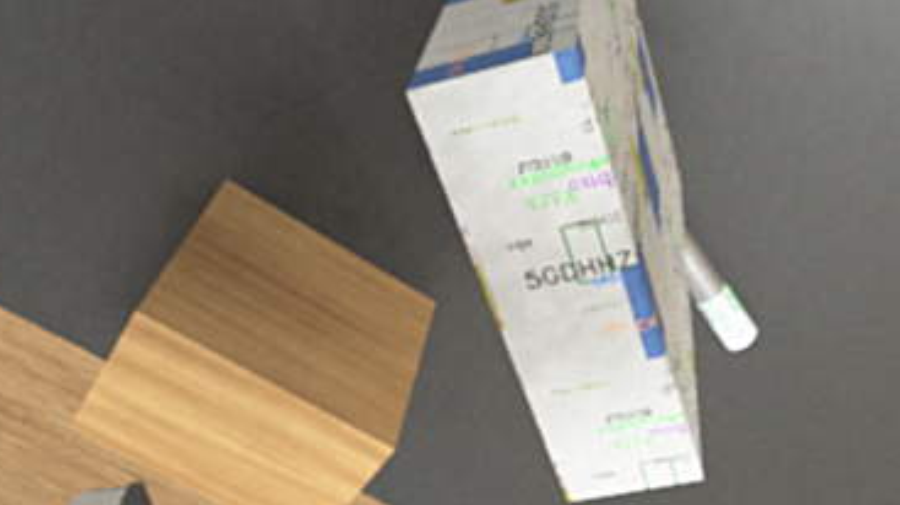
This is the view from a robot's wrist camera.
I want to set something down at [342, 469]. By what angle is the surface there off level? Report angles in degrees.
0

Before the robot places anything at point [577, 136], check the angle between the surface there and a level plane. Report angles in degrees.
0

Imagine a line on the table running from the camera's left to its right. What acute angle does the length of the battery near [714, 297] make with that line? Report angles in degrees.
53

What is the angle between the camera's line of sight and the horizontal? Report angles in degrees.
57

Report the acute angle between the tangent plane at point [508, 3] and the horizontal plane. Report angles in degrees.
90

